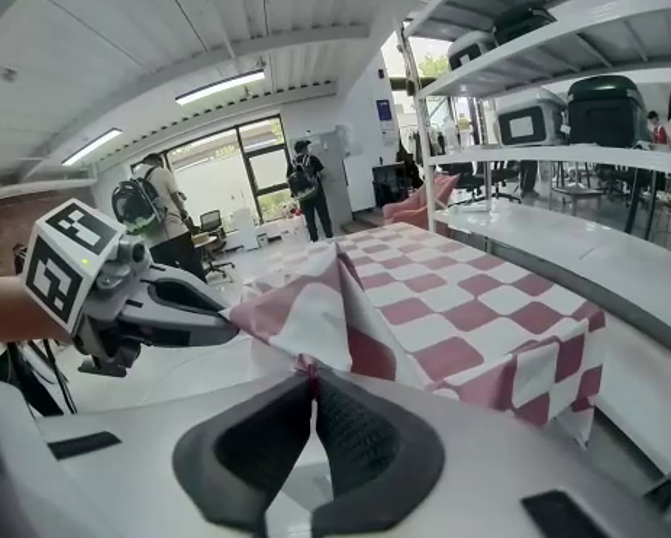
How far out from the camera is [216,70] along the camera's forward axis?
2054mm

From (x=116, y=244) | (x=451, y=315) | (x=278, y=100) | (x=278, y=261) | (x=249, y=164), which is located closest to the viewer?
(x=116, y=244)

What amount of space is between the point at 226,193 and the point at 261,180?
0.77 metres

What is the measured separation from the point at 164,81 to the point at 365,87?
3.66 m

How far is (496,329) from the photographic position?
0.30 m

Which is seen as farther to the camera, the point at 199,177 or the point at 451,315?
the point at 199,177

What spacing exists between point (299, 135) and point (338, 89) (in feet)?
4.06

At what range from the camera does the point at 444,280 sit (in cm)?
46.5

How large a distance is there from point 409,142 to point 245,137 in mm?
3456

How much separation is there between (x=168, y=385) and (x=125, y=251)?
1.73 metres

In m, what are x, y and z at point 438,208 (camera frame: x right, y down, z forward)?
(0.789, -0.458, 1.571)

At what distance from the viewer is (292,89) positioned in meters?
3.39

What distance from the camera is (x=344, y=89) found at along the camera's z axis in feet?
11.21

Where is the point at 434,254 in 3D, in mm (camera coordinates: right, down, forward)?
(278, -40, 595)

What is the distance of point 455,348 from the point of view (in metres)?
0.29

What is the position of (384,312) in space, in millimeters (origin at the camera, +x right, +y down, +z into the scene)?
(93, 82, 407)

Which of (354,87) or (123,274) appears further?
(354,87)

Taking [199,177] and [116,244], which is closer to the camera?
[116,244]

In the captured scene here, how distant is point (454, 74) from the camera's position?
2.613 feet

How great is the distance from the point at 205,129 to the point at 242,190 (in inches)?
58.32

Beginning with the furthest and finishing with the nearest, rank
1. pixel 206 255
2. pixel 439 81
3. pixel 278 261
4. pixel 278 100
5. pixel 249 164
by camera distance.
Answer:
pixel 249 164 → pixel 278 100 → pixel 206 255 → pixel 439 81 → pixel 278 261

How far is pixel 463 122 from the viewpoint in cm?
104.6

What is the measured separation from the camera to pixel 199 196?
12.813ft
